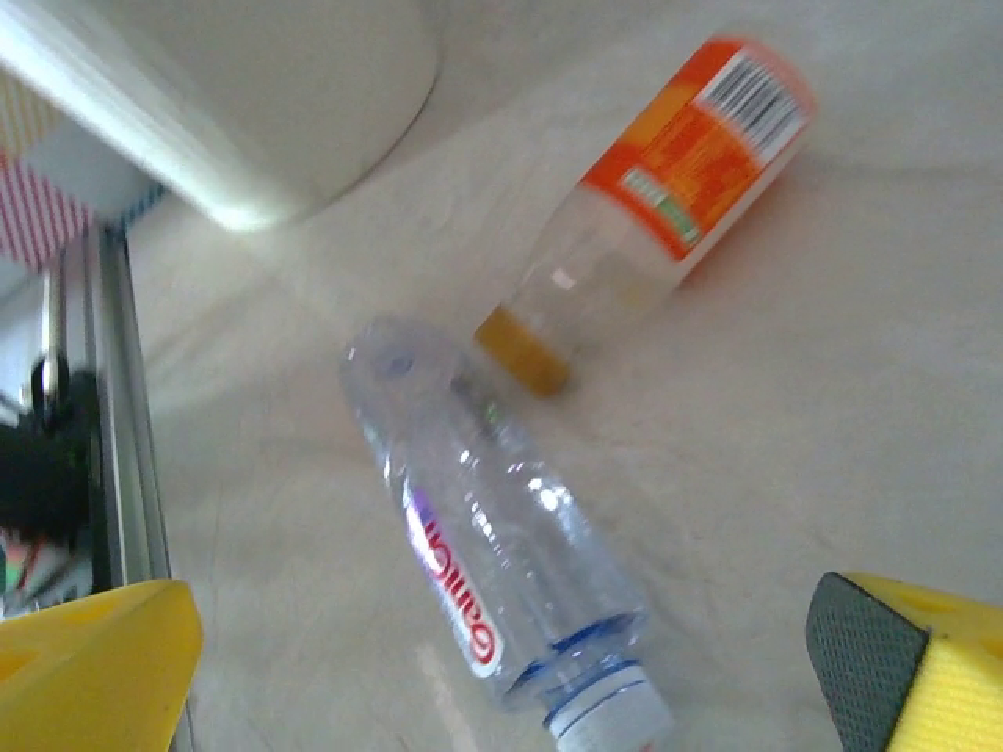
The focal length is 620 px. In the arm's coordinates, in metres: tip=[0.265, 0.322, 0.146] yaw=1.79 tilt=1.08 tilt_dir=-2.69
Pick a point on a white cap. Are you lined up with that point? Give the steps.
White cap: at (611, 715)
Going straight down, the gripper lands at: (651, 683)
Error right in the image ≈ -0.010 m
Error up in the image ≈ -0.009 m
Image right, in the arm's axes = (cos(yaw), sin(yaw)) = (cos(1.79), sin(1.79)) = (-0.217, 0.976)
Image up, in the arm's axes = (-sin(yaw), cos(yaw)) = (-0.976, -0.217)
Move = error right · image right + error up · image up = -0.010 · (-0.217, 0.976) + (-0.009) · (-0.976, -0.217) = (0.011, -0.008) m
Target = tip + move = (0.265, 0.322) + (0.011, -0.008) = (0.276, 0.314) m
Length of the move = √(0.011² + (-0.008)²) = 0.014 m
Lined up (within 0.02 m)? 0.014 < 0.02, so yes
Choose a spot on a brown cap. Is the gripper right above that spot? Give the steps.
Brown cap: at (524, 351)
Going straight down, the gripper lands at: (651, 683)
Error right in the image ≈ -0.030 m
Error up in the image ≈ 0.114 m
Image right, in the arm's axes = (cos(yaw), sin(yaw)) = (cos(1.79), sin(1.79)) = (-0.217, 0.976)
Image up, in the arm's axes = (-sin(yaw), cos(yaw)) = (-0.976, -0.217)
Move = error right · image right + error up · image up = -0.030 · (-0.217, 0.976) + 0.114 · (-0.976, -0.217) = (-0.105, -0.054) m
Target = tip + move = (0.265, 0.322) + (-0.105, -0.054) = (0.160, 0.268) m
Length of the move = √((-0.105)² + (-0.054)²) = 0.118 m
Lined up (within 0.02 m)? 0.118 ≥ 0.02, so no
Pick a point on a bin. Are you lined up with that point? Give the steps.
Bin: at (282, 94)
Going straight down, the gripper lands at: (651, 683)
Error right in the image ≈ -0.157 m
Error up in the image ≈ 0.307 m
Image right, in the arm's axes = (cos(yaw), sin(yaw)) = (cos(1.79), sin(1.79)) = (-0.217, 0.976)
Image up, in the arm's axes = (-sin(yaw), cos(yaw)) = (-0.976, -0.217)
Move = error right · image right + error up · image up = -0.157 · (-0.217, 0.976) + 0.307 · (-0.976, -0.217) = (-0.266, -0.220) m
Target = tip + move = (0.265, 0.322) + (-0.266, -0.220) = (-0.001, 0.102) m
Length of the move = √((-0.266)² + (-0.220)²) = 0.345 m
Lined up (within 0.02 m)? 0.345 ≥ 0.02, so no
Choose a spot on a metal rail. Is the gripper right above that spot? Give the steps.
Metal rail: at (118, 392)
Going straight down, the gripper lands at: (651, 683)
Error right in the image ≈ -0.352 m
Error up in the image ≈ 0.203 m
Image right, in the arm's axes = (cos(yaw), sin(yaw)) = (cos(1.79), sin(1.79)) = (-0.217, 0.976)
Image up, in the arm's axes = (-sin(yaw), cos(yaw)) = (-0.976, -0.217)
Move = error right · image right + error up · image up = -0.352 · (-0.217, 0.976) + 0.203 · (-0.976, -0.217) = (-0.122, -0.388) m
Target = tip + move = (0.265, 0.322) + (-0.122, -0.388) = (0.143, -0.066) m
Length of the move = √((-0.122)² + (-0.388)²) = 0.407 m
Lined up (within 0.02 m)? 0.407 ≥ 0.02, so no
